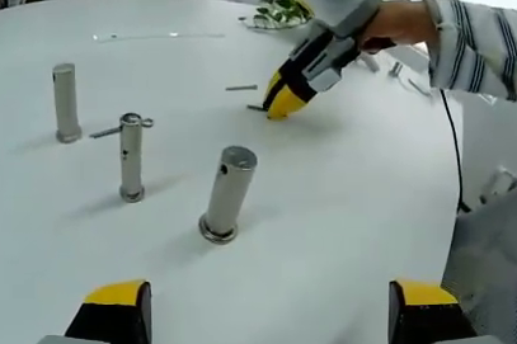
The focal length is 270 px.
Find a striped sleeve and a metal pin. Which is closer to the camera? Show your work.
Striped sleeve: pixel (474, 60), depth ~ 19.7 cm
Metal pin: pixel (238, 161), depth ~ 13.9 cm
Depths: 13.9 < 19.7
Closer to the camera: metal pin
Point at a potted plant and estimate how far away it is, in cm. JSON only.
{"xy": [277, 13], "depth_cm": 69.6}
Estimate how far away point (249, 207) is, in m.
0.204
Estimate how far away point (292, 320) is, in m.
0.144
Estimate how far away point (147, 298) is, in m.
0.094
